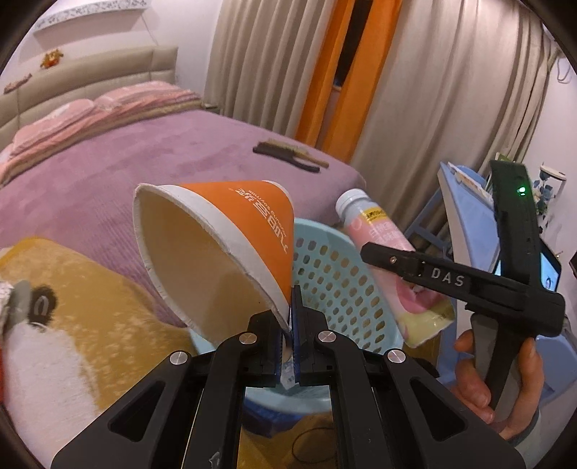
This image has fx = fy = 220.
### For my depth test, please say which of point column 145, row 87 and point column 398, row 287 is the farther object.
Point column 145, row 87.

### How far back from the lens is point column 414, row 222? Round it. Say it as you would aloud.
One hundred fifty-two centimetres.

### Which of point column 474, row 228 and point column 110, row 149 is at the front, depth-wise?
Point column 474, row 228.

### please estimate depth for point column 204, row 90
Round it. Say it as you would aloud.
Two hundred one centimetres.

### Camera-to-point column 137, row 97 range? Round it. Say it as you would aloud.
One hundred three centimetres.

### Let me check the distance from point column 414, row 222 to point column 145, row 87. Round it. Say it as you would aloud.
Two hundred thirty centimetres.

